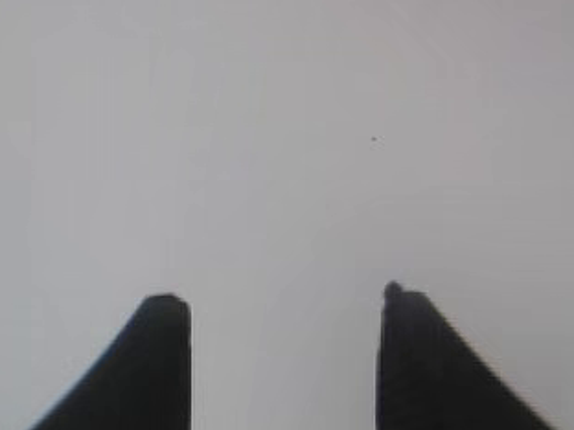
**Given the spot at pixel 313,421 and the spot at pixel 170,348, return the one farther from the camera.
[1] the spot at pixel 313,421
[2] the spot at pixel 170,348**
[1]

**How far is the spot at pixel 249,52 located from the spot at pixel 510,373?
[1] 0.18 m
[2] 0.12 m**
[1]

**What is the depth value of the spot at pixel 481,305?
[1] 0.37 m
[2] 0.76 m
[3] 3.15 m
[4] 1.55 m**
[1]

**How far away from the viewer does the spot at pixel 249,52 sit?
[1] 0.82 m
[2] 0.41 m
[3] 1.61 m**
[2]

**Judge whether the spot at pixel 514,153 lies more than 0.2 m away from the camera.
[1] No
[2] Yes**
[2]

**How much is the distance from the spot at pixel 514,153 to the spot at pixel 170,348?
[1] 0.56 m
[2] 0.18 m
[3] 0.31 m**
[3]

**How distant is the spot at pixel 481,305 from the spot at pixel 328,344?
[1] 0.02 m
[2] 0.03 m
[3] 0.06 m**
[3]

**What is the distance between the camera and the spot at pixel 328,344?
[1] 0.37 m
[2] 0.79 m**
[1]

